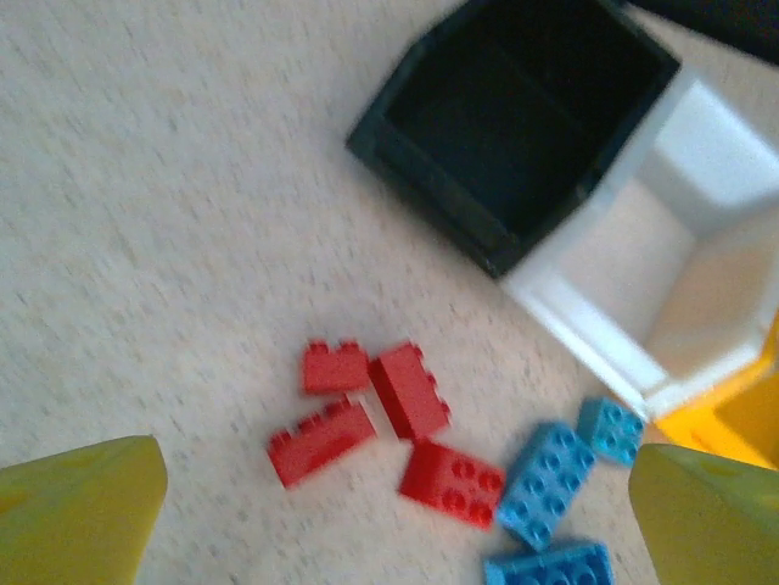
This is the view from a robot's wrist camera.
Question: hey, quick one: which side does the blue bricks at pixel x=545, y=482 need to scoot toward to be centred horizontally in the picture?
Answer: Left

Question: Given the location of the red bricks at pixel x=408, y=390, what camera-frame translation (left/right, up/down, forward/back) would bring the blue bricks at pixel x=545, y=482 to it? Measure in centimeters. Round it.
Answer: Left by 8cm, up by 5cm, back by 2cm

